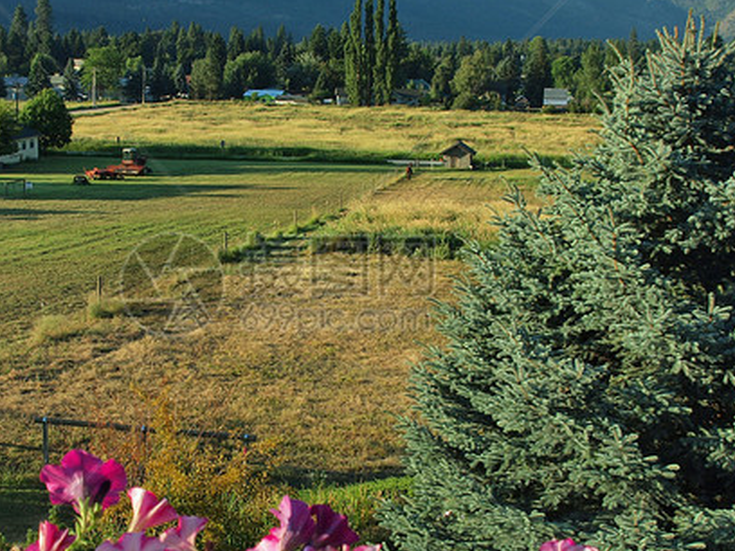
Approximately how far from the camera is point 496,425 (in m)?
7.71

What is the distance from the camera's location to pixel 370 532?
32.7ft

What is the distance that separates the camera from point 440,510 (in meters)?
7.66

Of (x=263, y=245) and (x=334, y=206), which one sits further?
(x=334, y=206)

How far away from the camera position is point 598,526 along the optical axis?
666 cm

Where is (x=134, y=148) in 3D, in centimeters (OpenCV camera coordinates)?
(-1646, -895, 7093)

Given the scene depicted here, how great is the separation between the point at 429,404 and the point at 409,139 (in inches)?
2722

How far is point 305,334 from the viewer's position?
24.6 m

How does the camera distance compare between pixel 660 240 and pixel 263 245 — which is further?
pixel 263 245

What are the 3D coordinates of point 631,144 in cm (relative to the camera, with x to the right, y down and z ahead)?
(184, -92, 739)

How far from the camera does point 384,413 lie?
60.4ft

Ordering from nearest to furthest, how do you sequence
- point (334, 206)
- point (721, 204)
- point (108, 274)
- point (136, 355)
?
point (721, 204)
point (136, 355)
point (108, 274)
point (334, 206)

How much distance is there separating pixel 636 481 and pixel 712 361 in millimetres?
924

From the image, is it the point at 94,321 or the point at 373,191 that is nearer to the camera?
the point at 94,321

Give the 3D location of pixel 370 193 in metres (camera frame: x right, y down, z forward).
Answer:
(0.08, -4.02, 50.40)

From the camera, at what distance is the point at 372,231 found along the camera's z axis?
36636mm

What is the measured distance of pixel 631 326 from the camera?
690cm

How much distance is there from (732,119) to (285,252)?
2770 cm

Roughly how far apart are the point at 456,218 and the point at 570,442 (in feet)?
106

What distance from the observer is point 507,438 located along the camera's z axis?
7.38 m

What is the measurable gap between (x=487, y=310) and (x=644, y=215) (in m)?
1.44

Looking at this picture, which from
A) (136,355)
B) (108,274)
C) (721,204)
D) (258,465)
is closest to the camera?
(721,204)

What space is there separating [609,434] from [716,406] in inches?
42.4
